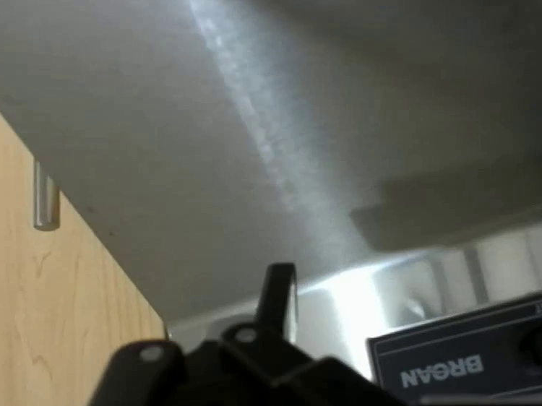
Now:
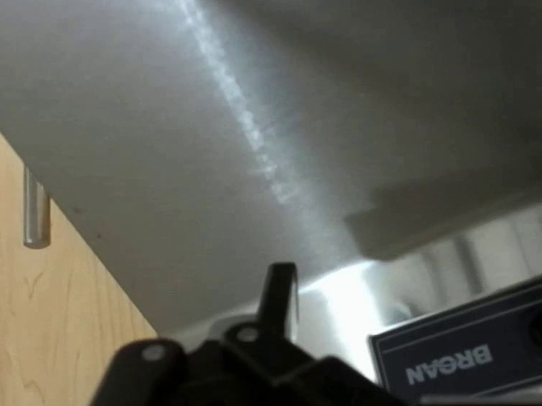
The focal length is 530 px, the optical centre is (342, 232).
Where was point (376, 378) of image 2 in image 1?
[373, 380]
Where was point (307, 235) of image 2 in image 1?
[312, 240]
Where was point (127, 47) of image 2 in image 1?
[145, 66]
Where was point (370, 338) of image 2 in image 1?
[368, 340]
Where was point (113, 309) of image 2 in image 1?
[119, 293]
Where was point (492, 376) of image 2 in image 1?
[482, 385]
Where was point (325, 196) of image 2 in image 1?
[331, 207]
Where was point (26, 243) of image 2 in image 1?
[36, 225]
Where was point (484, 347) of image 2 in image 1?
[476, 357]
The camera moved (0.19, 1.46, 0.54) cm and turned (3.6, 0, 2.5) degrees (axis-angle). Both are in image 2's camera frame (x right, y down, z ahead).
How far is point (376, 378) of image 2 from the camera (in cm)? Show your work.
Match in image 1: (373, 380)
Lens distortion: small
Corrected for the turn = (373, 380) rotated by (-3.6, 0, -2.5) degrees = (381, 415)
Parallax in y = 415 - 378 = 37 px
Pixels from centre = 415 - 232 = 183 px
Depth = (focal length × move down - pixels from centre × move ahead) / parallax = (530 × 1.46 - 183 × 0.54) / 37 = (773.8 - 98.82) / 37 = 674.98 / 37 = 18.2 cm
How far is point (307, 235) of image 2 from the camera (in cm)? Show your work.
Match in image 1: (312, 240)
Lens distortion: small
Corrected for the turn = (312, 240) rotated by (-3.6, 0, -2.5) degrees = (313, 275)
Parallax in y = 275 - 235 = 40 px
Pixels from centre = 275 - 232 = 43 px
Depth = (focal length × move down - pixels from centre × move ahead) / parallax = (530 × 1.46 - 43 × 0.54) / 40 = (773.8 - 23.22) / 40 = 750.58 / 40 = 18.8 cm
